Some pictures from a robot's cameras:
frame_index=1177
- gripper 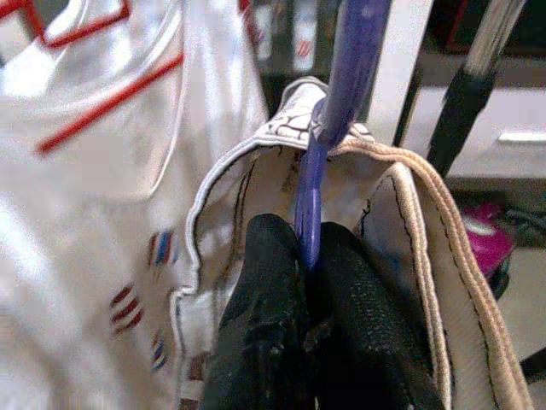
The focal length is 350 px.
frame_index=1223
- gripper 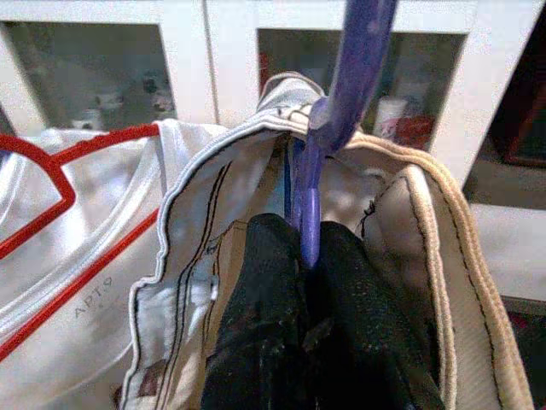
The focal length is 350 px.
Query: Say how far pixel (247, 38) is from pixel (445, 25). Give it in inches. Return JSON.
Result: {"result_in": 8.7}
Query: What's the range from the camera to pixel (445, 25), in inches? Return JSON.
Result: {"result_in": 14.7}
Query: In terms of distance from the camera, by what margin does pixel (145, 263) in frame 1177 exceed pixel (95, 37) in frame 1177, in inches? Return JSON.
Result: {"result_in": 3.2}
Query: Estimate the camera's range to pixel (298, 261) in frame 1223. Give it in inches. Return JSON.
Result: {"result_in": 2.9}
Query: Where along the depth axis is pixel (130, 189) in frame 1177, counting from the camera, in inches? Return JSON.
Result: {"result_in": 11.5}
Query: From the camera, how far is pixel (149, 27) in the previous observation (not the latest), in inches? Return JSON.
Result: {"result_in": 11.0}
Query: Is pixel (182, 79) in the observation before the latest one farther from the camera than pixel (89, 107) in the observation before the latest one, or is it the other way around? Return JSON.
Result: {"result": "pixel (182, 79) in the observation before the latest one"}
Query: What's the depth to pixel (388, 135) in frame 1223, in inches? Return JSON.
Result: {"result_in": 22.2}
